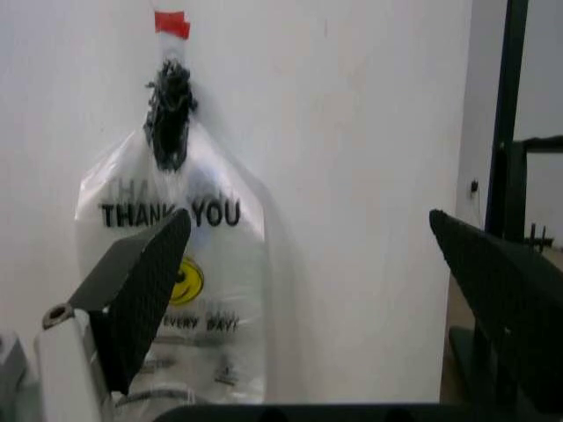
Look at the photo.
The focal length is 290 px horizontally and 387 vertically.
Along the camera's viewing axis, the point at (x=275, y=219) is 496 mm out.
The depth of the point at (x=429, y=193) is 485 mm.
The camera sees the point at (x=409, y=63) at a depth of 466 mm.
The 3D distance between the point at (x=409, y=63) and the point at (x=274, y=32) comes to 225 mm.
The distance between the lens and the point at (x=108, y=223) is 472 mm.
From the lens, the point at (x=156, y=45) is about 482 mm away.
